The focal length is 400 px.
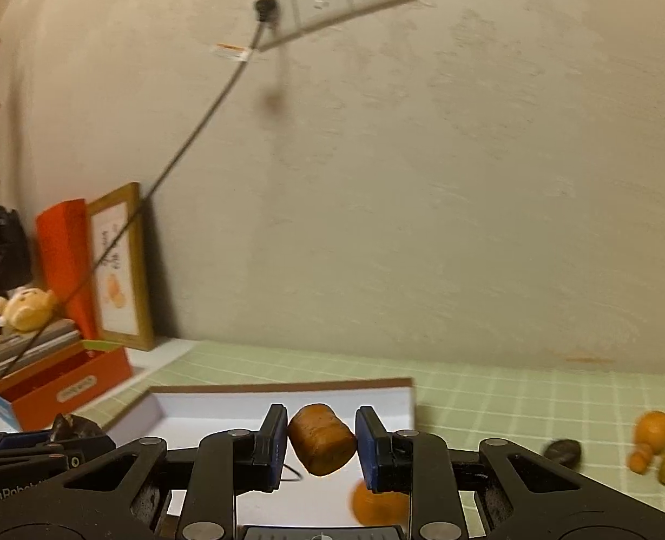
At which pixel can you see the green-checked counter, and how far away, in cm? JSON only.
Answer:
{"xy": [511, 393], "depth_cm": 40.0}

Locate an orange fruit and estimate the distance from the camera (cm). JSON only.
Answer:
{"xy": [373, 507], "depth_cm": 24.1}

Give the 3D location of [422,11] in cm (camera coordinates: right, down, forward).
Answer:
(11.5, -33.4, 43.0)

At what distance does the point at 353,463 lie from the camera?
1.090ft

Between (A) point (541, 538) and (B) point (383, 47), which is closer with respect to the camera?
(A) point (541, 538)

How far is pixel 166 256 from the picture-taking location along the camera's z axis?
782 mm

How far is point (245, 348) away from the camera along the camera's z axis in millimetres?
666

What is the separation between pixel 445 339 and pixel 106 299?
2.471ft

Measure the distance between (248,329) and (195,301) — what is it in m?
0.143

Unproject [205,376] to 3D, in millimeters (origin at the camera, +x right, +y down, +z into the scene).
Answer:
(-191, 158, 570)

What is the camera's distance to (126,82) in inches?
29.14

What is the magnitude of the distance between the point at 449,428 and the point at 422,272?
21.9 centimetres

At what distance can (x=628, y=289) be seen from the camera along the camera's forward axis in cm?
38.3

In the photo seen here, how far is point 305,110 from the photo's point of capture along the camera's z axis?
55.1 cm

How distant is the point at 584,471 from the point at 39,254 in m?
1.581

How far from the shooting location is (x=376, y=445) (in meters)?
0.097

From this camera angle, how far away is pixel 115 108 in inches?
30.62

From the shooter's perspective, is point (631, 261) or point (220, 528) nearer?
point (220, 528)

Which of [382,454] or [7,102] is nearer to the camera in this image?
[382,454]
